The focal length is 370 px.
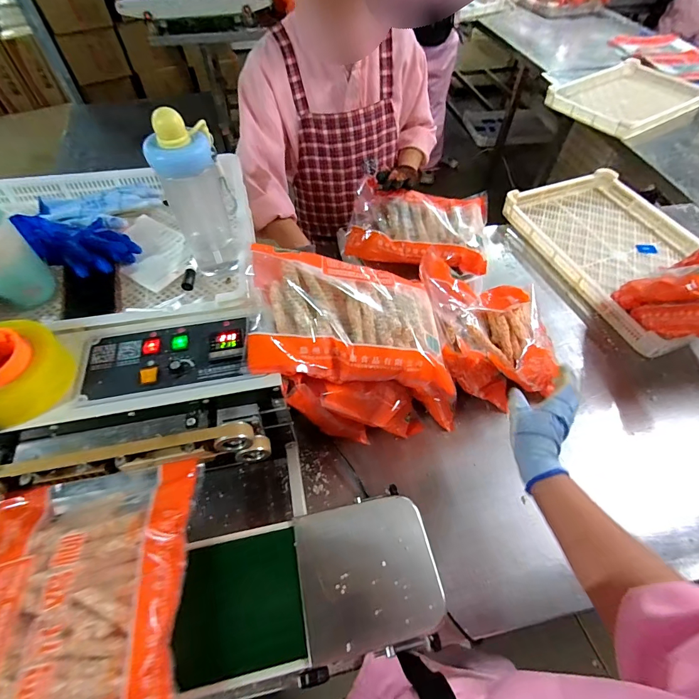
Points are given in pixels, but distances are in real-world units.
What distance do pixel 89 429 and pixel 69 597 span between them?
174mm

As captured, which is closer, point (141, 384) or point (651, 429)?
point (141, 384)

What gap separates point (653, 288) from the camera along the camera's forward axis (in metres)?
0.775

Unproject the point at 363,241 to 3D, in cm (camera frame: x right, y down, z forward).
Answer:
(3.0, -22.9, 78.1)

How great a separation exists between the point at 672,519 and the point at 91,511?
89.7 cm

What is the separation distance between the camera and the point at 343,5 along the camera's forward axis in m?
0.742

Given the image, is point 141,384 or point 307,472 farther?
point 307,472

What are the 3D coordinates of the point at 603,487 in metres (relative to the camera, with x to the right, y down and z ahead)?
(0.467, 0.254, 0.677)

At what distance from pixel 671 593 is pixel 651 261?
953mm

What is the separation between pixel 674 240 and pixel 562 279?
1.188ft

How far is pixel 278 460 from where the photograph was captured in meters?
0.681

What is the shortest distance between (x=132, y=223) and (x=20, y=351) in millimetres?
342

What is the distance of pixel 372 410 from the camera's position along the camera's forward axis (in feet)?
1.985

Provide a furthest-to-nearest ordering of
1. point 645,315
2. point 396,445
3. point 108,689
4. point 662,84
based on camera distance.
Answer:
1. point 662,84
2. point 645,315
3. point 396,445
4. point 108,689

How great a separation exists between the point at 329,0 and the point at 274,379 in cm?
76.9

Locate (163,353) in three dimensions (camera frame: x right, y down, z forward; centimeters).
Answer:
(-24.7, 0.5, 49.1)

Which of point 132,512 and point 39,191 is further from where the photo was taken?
point 39,191

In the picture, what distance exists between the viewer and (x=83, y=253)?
60.3 cm

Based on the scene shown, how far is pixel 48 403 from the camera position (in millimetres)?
446

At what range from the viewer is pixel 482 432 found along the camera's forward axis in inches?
27.50

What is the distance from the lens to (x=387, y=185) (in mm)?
833

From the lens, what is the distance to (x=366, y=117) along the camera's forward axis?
2.769ft

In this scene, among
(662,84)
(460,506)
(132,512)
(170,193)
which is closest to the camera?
(132,512)
